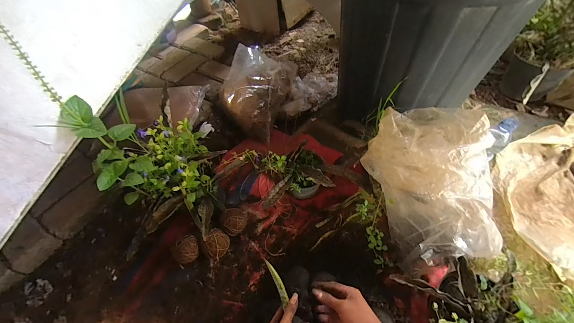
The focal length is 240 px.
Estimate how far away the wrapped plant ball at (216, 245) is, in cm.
63.1
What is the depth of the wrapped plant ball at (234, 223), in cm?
66.7
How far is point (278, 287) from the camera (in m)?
0.473
